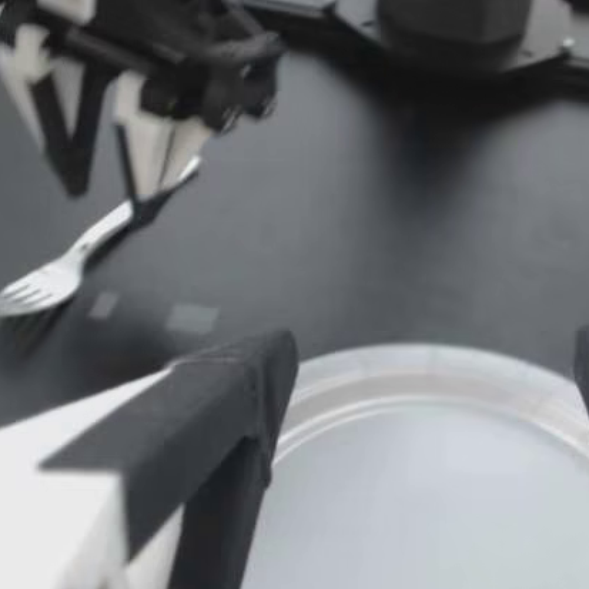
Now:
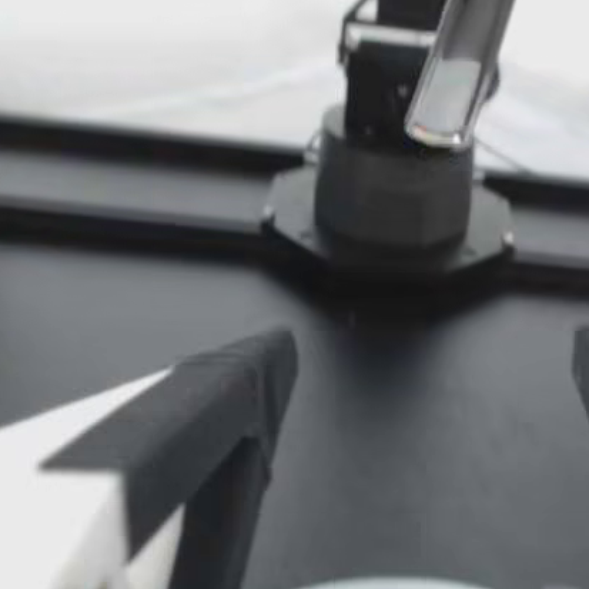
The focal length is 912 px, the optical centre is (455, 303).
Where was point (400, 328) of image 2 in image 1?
[454, 124]
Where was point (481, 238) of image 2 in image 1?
[539, 41]
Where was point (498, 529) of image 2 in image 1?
[536, 316]
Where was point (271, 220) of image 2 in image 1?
[333, 6]
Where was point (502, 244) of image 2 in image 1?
[560, 48]
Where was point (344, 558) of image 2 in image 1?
[395, 328]
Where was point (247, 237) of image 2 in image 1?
[309, 21]
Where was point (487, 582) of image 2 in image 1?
[523, 360]
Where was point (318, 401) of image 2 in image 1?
[375, 187]
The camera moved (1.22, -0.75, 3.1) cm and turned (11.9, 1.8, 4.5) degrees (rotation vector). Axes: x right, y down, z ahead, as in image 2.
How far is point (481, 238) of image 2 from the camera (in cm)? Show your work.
Same point in image 1: (539, 41)
Lens distortion: small
Corrected for the turn = (539, 41) rotated by (-11.9, -1.8, -4.5) degrees = (495, 233)
Parallax in x = 495 − 481 = 14 px
Pixels from centre = 495 − 455 = 40 px
Depth = (focal length × move right − pixels from centre × move ahead) / parallax = (912 × 1.22 − 40 × 3.1) / 14 = (1112.64 − 124) / 14 = 988.64 / 14 = 70.6 cm
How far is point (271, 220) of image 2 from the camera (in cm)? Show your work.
Same point in image 1: (333, 6)
Lens distortion: small
Corrected for the turn = (333, 6) rotated by (-11.9, -1.8, -4.5) degrees = (295, 215)
Parallax in x = 295 − 271 = 24 px
Pixels from centre = 295 − 455 = -160 px
Depth = (focal length × move right − pixels from centre × move ahead) / parallax = (912 × 1.22 − (-160) × 3.1) / 24 = (1112.64 − (-496)) / 24 = 1608.64 / 24 = 67.0 cm
